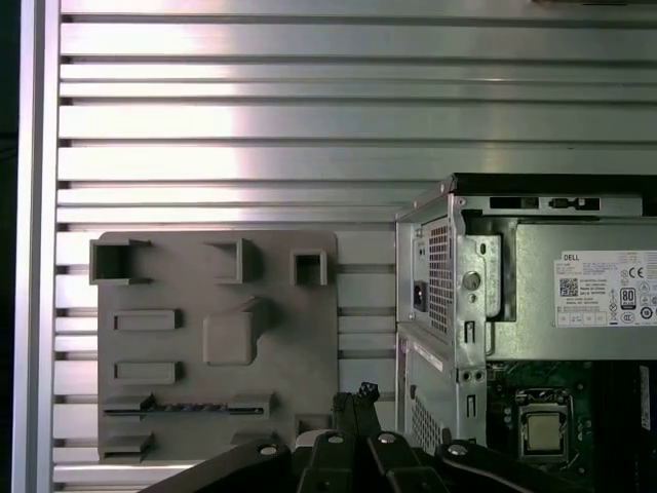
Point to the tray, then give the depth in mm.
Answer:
[165,282], 369 mm

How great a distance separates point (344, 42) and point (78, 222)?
30.3 cm

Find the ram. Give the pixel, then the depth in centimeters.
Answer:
(186,408), 35.8 centimeters

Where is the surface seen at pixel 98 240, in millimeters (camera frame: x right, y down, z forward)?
(-189, -9, 333)

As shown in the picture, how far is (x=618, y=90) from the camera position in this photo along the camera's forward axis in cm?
39.1

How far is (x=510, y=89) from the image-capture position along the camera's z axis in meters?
0.389

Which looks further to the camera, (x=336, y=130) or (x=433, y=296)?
(x=336, y=130)

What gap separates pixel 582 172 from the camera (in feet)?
1.276

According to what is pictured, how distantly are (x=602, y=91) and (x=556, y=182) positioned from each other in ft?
0.847

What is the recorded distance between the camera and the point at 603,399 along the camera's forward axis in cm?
36.2

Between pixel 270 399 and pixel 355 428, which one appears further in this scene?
pixel 270 399

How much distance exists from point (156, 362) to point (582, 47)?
1.641ft

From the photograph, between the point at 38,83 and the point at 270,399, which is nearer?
the point at 270,399

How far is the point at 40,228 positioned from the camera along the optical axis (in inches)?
14.89

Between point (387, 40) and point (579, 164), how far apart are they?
0.220 m

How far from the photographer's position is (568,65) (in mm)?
391

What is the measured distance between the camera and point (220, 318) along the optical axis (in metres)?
0.233

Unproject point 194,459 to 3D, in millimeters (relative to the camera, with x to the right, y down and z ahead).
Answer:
(-120, 188, 365)

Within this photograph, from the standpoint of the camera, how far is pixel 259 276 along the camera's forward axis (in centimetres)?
37.3
